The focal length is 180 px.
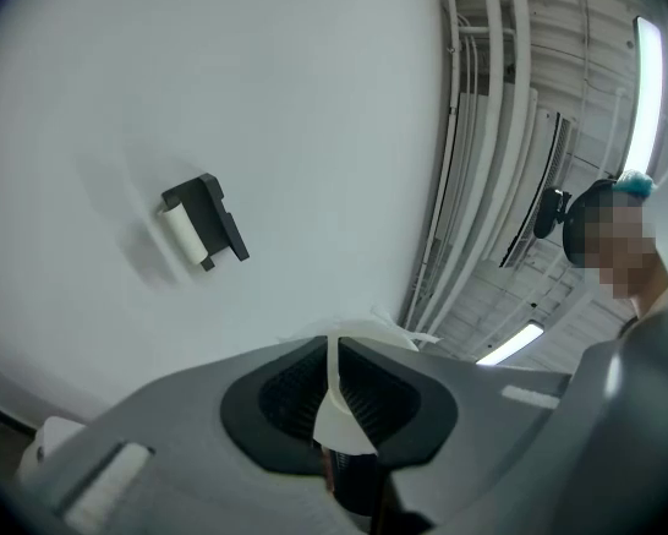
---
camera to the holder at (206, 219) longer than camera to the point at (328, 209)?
No.
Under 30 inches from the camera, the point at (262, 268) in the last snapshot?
Yes.
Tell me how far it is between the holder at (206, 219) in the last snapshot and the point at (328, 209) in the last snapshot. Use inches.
Approx. 15.7 inches.
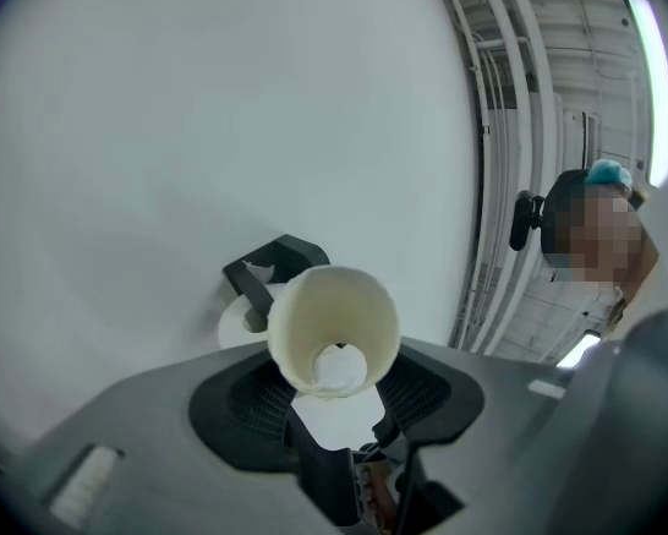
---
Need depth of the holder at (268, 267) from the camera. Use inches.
Approx. 10.3 inches.
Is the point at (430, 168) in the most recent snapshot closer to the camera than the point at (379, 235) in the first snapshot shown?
Yes.
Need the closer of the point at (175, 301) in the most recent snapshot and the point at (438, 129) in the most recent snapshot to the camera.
The point at (175, 301) in the most recent snapshot.
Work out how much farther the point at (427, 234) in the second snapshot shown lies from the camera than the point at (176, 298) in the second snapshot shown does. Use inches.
Approx. 17.4 inches.
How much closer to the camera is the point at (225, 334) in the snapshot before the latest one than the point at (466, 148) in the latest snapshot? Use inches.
9.7 inches.
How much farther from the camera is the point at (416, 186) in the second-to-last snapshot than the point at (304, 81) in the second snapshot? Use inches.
35.5 inches.
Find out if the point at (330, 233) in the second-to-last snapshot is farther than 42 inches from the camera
No.
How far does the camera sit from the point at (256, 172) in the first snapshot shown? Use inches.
Approx. 15.6 inches.
